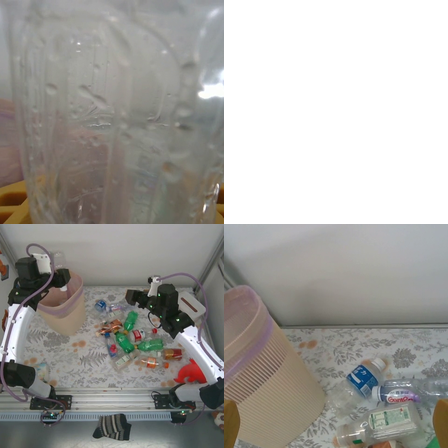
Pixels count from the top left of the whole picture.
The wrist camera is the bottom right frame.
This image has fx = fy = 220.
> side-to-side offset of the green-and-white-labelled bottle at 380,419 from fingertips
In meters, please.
Right by 0.083 meters.
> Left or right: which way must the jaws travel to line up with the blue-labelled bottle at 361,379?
Right.
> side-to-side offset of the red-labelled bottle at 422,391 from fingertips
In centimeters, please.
Right by 16.6 centimeters.
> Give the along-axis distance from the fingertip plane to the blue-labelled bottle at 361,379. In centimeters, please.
30.9 centimeters.
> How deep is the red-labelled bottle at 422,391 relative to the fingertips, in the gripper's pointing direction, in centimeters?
24.8 centimeters.
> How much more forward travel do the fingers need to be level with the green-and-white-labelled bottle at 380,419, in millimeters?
214 millimeters.
